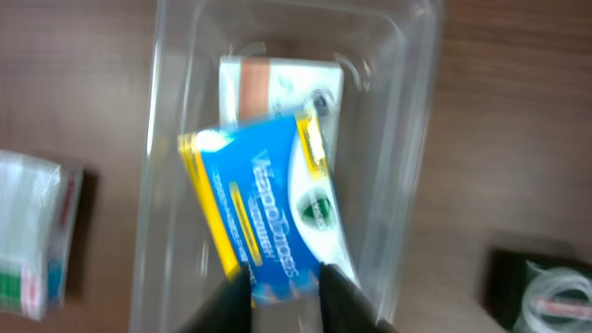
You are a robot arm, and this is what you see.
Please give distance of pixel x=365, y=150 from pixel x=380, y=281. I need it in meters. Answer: about 0.111 m
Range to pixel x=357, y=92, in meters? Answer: about 0.238 m
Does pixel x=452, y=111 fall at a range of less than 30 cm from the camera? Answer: yes
